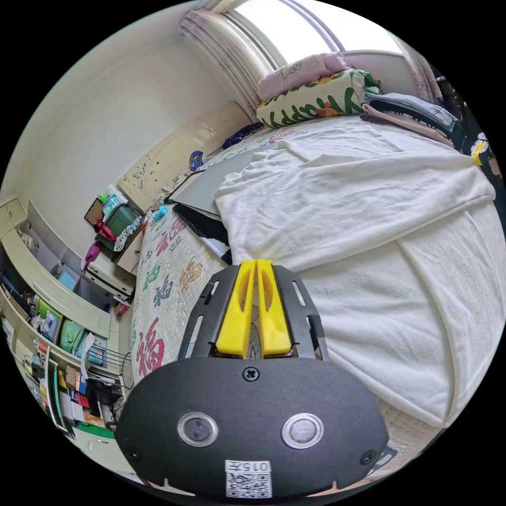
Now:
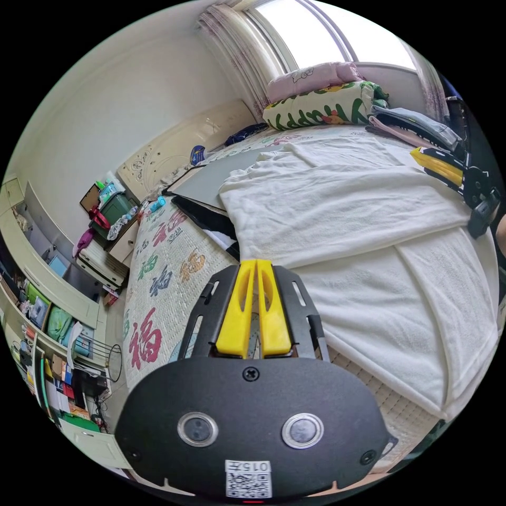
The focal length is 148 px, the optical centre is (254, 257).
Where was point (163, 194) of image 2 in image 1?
[165, 202]
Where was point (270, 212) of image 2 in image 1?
[261, 216]
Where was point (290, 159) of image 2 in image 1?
[283, 156]
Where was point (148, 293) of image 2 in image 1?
[152, 303]
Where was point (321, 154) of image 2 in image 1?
[315, 148]
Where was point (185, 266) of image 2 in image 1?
[184, 275]
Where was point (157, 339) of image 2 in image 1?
[160, 349]
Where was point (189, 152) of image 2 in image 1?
[188, 158]
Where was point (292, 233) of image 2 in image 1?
[282, 237]
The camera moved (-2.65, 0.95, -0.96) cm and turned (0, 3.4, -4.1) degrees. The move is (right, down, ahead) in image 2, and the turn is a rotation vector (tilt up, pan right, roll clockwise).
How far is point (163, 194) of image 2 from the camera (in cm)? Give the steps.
Match in image 1: (165, 202)
Lens distortion: too large to triangulate
Estimated depth ≈ 139.1 cm
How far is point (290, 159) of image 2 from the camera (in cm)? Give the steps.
Match in image 1: (283, 156)
Lens distortion: too large to triangulate
Estimated depth ≈ 44.6 cm
